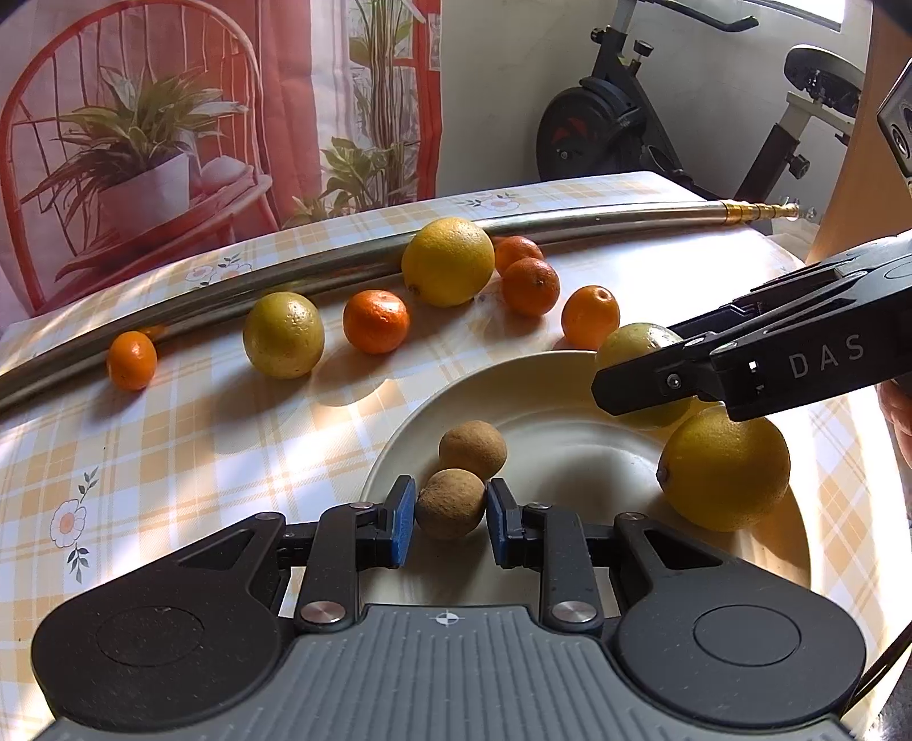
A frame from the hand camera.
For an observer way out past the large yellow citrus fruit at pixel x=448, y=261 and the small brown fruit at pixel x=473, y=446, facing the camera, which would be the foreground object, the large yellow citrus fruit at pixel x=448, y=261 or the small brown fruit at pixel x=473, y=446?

the large yellow citrus fruit

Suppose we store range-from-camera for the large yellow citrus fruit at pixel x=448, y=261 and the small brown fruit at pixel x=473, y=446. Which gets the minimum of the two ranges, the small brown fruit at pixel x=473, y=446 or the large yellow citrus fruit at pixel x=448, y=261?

the small brown fruit

